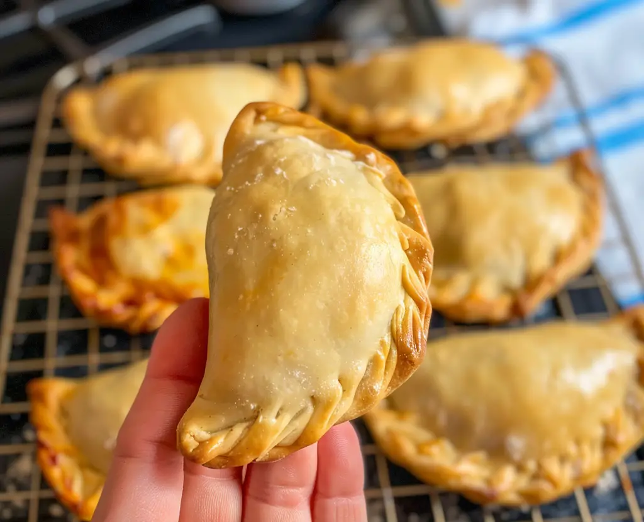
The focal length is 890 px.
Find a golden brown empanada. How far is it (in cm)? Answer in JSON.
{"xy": [304, 289], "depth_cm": 29.6}
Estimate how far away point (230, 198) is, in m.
0.32
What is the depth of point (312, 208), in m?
0.30
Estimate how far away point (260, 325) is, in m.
0.29
